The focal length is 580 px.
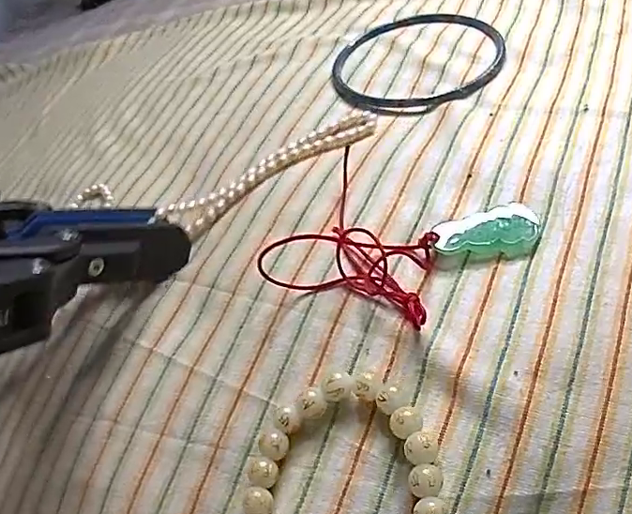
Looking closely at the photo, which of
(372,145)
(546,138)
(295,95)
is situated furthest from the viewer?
(295,95)

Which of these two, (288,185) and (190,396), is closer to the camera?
(190,396)

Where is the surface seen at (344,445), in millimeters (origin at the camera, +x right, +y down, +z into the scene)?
(6, 45, 134)

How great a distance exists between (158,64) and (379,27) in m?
0.128

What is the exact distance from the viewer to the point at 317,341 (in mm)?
155

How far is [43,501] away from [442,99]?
19.2 cm

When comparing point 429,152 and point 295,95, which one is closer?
point 429,152

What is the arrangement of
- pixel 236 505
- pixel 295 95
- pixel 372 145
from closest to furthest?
pixel 236 505 → pixel 372 145 → pixel 295 95

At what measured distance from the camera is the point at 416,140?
194mm

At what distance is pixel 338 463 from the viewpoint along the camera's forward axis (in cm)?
13.2

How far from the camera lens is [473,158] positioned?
0.592 feet

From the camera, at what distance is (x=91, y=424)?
16.6 centimetres

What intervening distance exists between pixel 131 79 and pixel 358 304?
0.224 m

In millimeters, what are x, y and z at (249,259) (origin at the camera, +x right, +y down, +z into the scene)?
(-21, 0, 183)

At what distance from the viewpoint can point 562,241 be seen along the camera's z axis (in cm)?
15.0

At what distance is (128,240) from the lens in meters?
0.177

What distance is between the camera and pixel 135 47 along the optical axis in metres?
0.341

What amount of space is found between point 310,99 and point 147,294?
101 mm

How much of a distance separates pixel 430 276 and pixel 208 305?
69 millimetres

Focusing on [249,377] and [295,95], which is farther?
[295,95]

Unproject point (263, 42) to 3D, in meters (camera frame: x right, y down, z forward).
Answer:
(-0.030, -0.110, 0.282)

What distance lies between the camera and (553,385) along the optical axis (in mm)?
124

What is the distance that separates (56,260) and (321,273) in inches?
2.98
